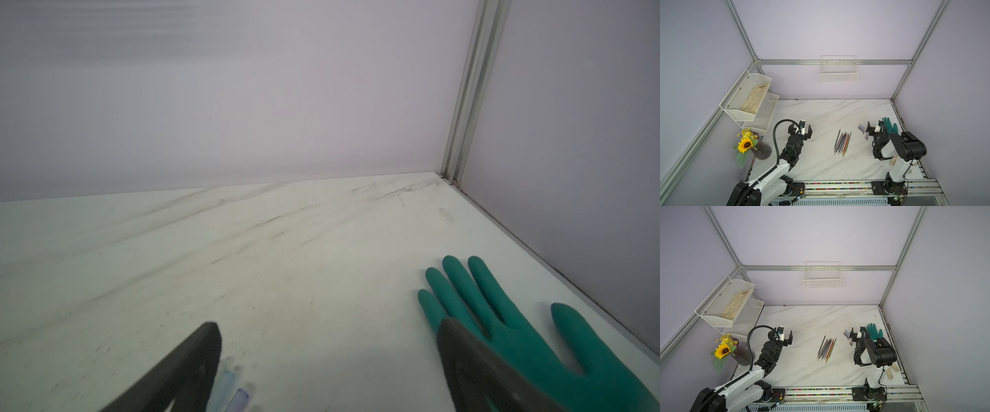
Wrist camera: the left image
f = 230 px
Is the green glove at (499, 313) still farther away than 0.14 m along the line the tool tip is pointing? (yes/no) No
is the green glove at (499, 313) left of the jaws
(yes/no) No
